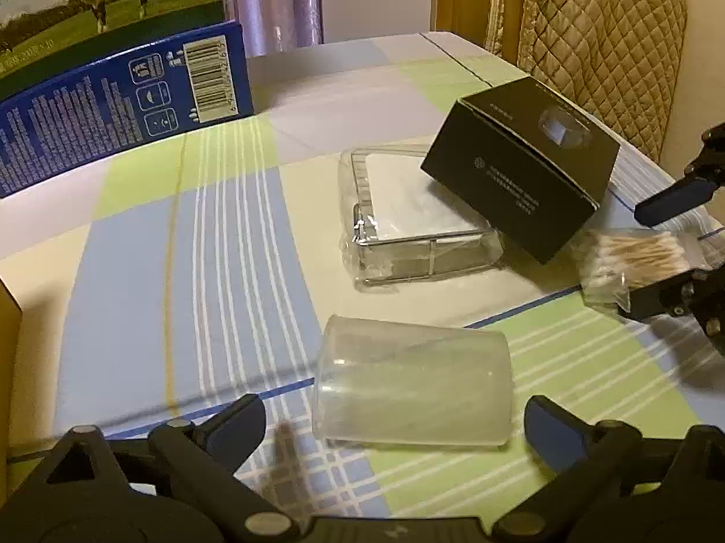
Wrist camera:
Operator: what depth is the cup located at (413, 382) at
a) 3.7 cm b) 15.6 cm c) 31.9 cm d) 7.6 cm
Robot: b) 15.6 cm
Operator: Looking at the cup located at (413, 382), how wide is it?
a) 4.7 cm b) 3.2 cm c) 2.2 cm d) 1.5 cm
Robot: a) 4.7 cm
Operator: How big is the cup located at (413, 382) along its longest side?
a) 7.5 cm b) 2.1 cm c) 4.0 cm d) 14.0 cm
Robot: a) 7.5 cm
